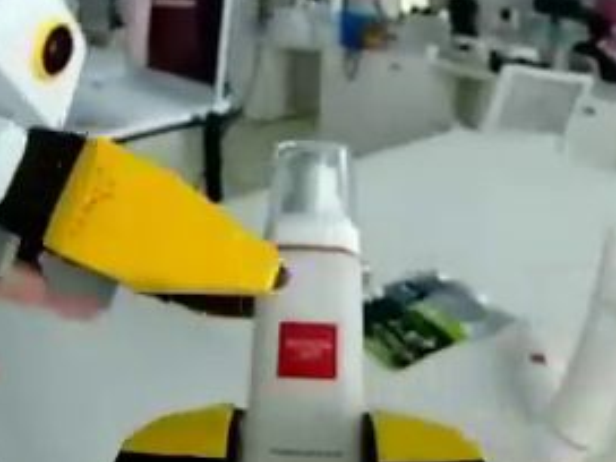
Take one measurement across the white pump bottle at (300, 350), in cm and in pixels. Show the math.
Real size ≈ 2.6 cm
Opposite edges: (255, 349), (361, 352)
Size in the image = √((361 − 255)² + (352 − 349)²) = 106 px
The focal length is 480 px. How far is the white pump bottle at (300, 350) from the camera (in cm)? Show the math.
Depth = focal length × real size / size in the image = 480 × 2.6 / 106 = 11.8 cm
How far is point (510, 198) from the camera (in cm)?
77.2
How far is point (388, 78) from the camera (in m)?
2.854
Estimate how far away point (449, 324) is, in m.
0.441
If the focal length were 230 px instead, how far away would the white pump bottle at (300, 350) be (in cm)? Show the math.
Depth = focal length × real size / size in the image = 230 × 2.6 / 106 = 5.6 cm
